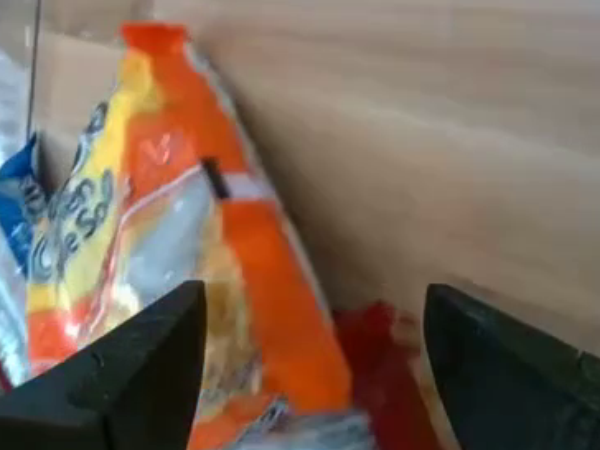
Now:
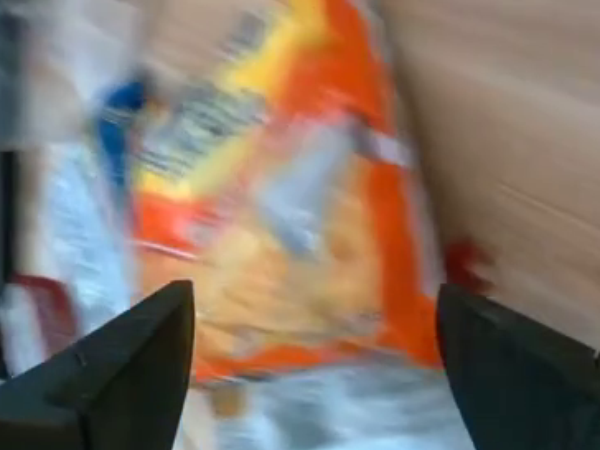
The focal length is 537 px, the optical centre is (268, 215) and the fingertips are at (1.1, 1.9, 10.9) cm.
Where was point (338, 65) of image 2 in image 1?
[182, 119]
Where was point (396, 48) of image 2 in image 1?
[235, 93]
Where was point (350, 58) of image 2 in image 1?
[192, 112]
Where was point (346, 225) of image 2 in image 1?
[218, 278]
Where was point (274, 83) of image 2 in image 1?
[126, 154]
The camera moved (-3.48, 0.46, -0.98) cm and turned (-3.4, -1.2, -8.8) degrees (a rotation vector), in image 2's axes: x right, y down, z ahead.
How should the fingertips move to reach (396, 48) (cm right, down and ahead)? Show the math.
Match in image 1: (235, 93)
Lens distortion: small
Without the rotation = (235, 93) rotated by (3.4, 1.2, 8.8) degrees = (268, 56)
Shift in x = 268 - 396 = -128 px
Pixels from centre = 268 - 268 = 0 px
Depth = (focal length * move right - pixels from centre * move ahead) / shift = (537 * (-3.48) - 0 * (-0.98)) / (-128) = (-1868.76 - 0) / (-128) = -1868.76 / (-128) = 14.6 cm
Right of the camera = (x - centre x) * depth / focal length = (396 - 268) * 14.6 / 537 = 3.5 cm
Down from the camera = (y - centre y) * depth / focal length = (48 - 215) * 14.6 / 537 = -4.5 cm
Offset = (right, down, depth) - fingertips = (3.5, -4.5, 14.6) - (1.1, 1.9, 10.9) = (2.4, -6.4, 3.7) cm
Is that point where the fingertips would close? no
